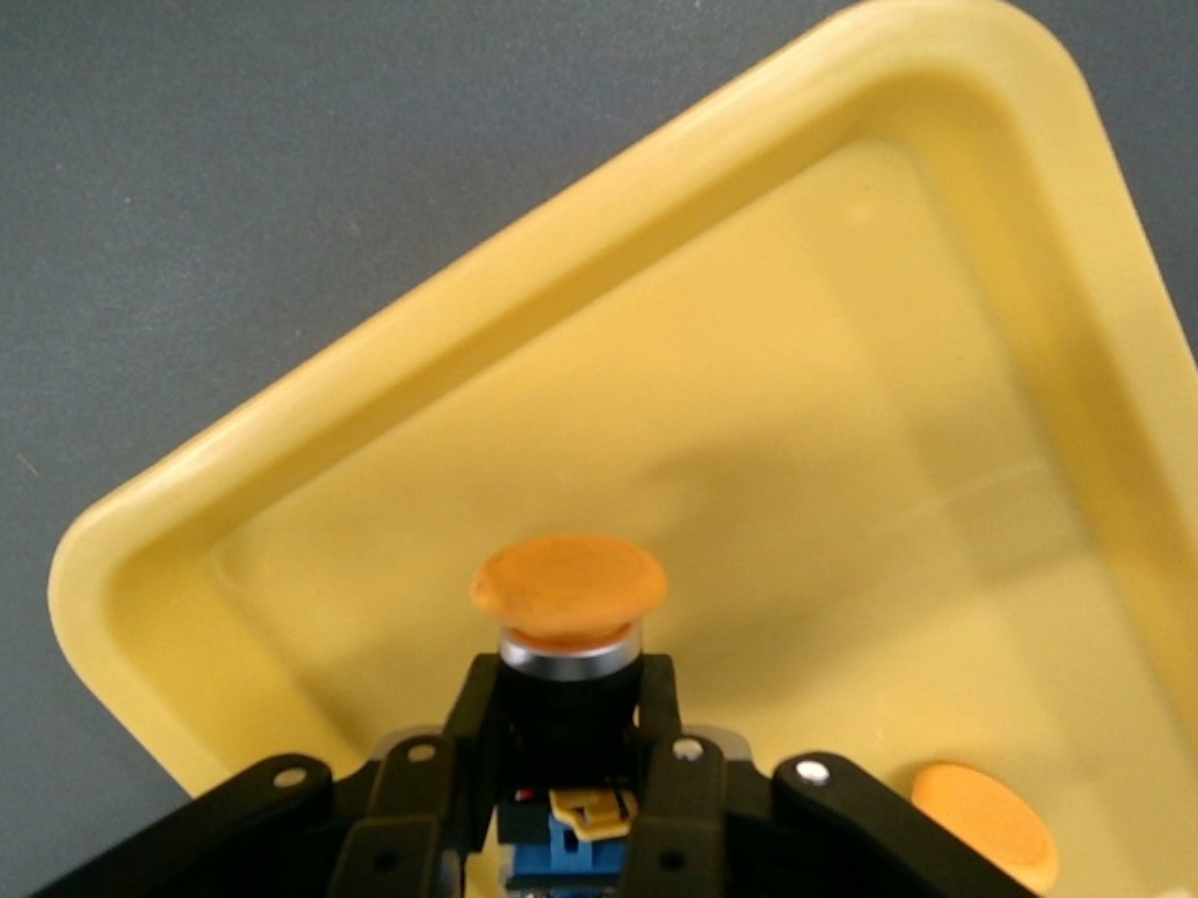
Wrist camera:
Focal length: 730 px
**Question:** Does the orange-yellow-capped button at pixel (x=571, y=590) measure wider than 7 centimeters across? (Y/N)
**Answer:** N

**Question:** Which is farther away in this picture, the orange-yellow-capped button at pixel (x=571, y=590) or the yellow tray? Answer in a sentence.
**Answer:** It's the yellow tray.

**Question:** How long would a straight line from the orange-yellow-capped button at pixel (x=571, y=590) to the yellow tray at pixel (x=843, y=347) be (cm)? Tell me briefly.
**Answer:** Around 9.4 centimeters, point to point.

